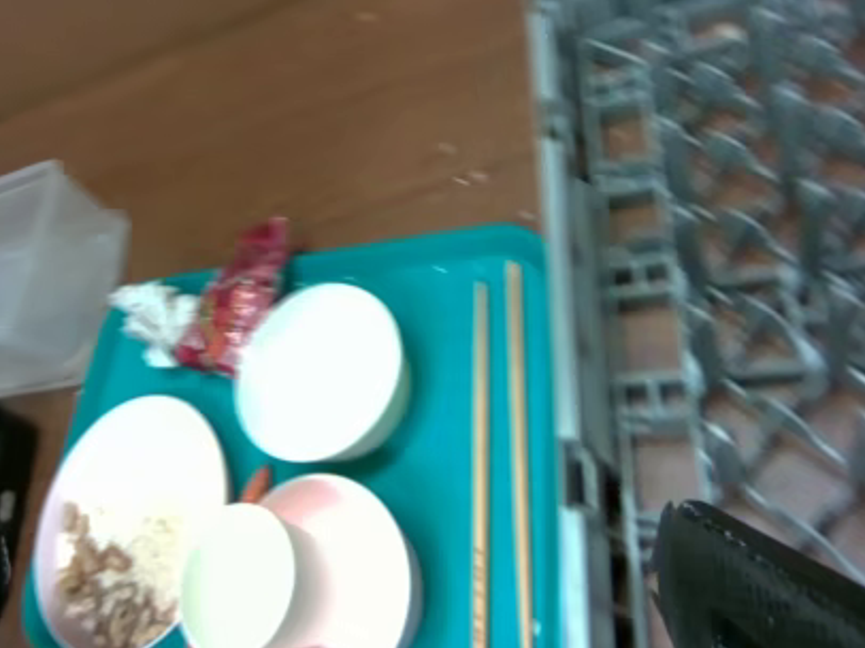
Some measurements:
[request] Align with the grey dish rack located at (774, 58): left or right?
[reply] Right.
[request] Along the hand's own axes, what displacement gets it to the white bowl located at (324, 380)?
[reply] Left: 0.6 cm, then down: 18.2 cm, then forward: 32.5 cm.
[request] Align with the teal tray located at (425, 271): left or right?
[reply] Right.
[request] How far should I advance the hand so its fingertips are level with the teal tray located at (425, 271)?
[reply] 37.8 cm.
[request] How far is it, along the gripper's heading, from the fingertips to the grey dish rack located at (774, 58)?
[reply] 36.3 cm.
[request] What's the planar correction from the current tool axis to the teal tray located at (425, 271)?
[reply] Right: 6.4 cm, then down: 12.5 cm.
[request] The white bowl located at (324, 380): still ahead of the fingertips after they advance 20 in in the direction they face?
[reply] No.
